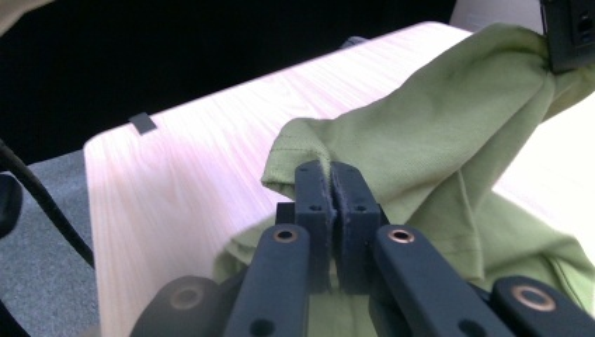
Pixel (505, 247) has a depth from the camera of 0.21 m.
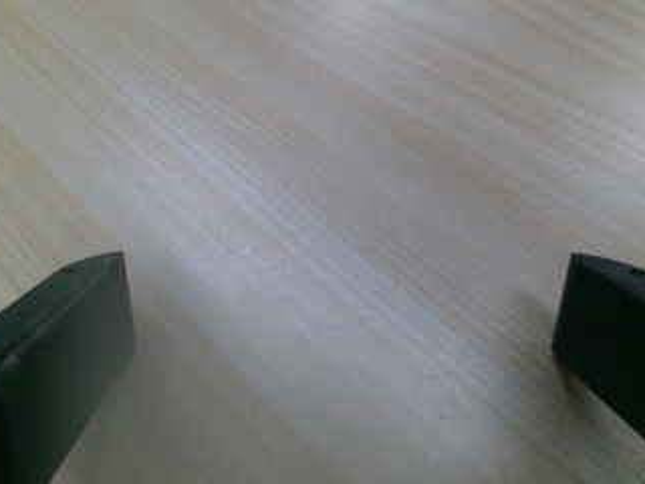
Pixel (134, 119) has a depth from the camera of 0.12 m.
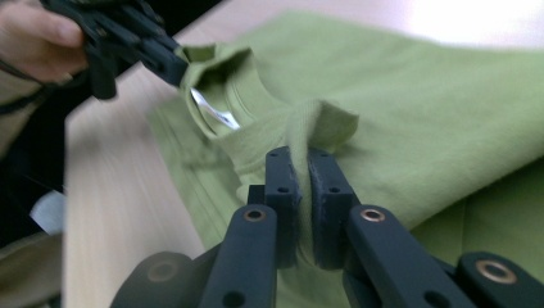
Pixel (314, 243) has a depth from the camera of 0.08 m.
